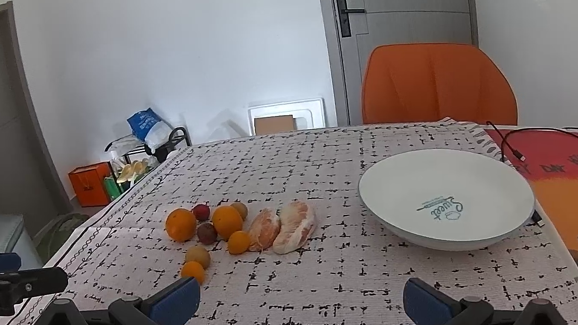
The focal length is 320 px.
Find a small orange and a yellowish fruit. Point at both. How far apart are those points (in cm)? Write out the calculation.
Small orange: at (180, 224), depth: about 37.0 cm
Yellowish fruit: at (197, 253), depth: about 32.6 cm
Offset in the image plane: about 4.6 cm
Depth offset = 37.0 - 32.6 = 4.4 cm
Distance = sqrt(offset in the image plane^2 + depth offset^2) = sqrt(4.6^2 + 4.4^2) = 6.4 cm
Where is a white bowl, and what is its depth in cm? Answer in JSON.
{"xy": [443, 199], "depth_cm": 36.4}
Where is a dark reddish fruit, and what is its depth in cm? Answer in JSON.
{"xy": [206, 232], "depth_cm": 36.5}
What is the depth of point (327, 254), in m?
0.320
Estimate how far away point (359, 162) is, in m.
0.490
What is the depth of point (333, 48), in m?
1.635
